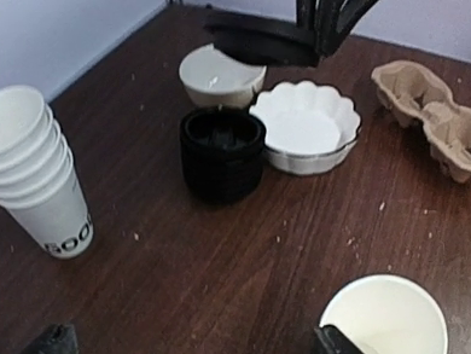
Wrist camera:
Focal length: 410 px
**Suppose a straight sweep across the picture passes the top cup at x=4, y=125 and then the white coffee cup at x=385, y=313. Does it end on the left or right side?
(A) left (B) right**
B

**If the top cup at x=4, y=125 and the white coffee cup at x=385, y=313 exchange spots in this image, where does the white coffee cup at x=385, y=313 sit relative to the top cup at x=4, y=125, right or left?
(A) left (B) right**
A

**When a scanner sweeps this picture from top to bottom, does it reach the white coffee cup at x=385, y=313 later than the top cup at x=4, y=125?
(A) no (B) yes**
B

